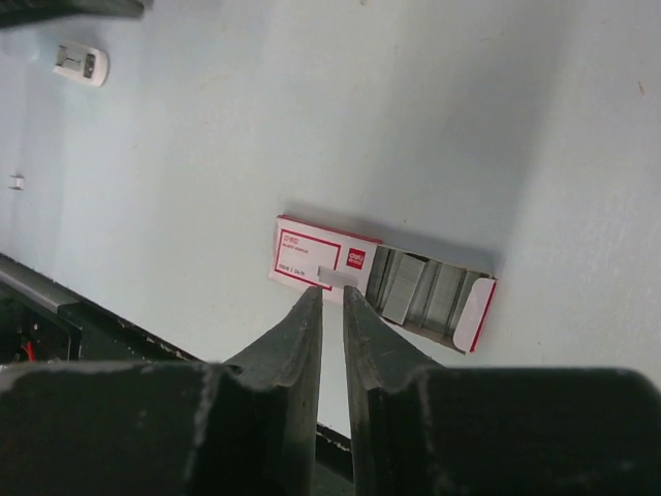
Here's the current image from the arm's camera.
does the spot at (36,214) sit closer to the lens than the spot at (526,21) does
(yes/no)
no
Straight-line distance, the spot at (526,21) to the spot at (395,253)?
around 12.1 centimetres
distance from camera to the spot at (247,210)?
around 26.4 centimetres
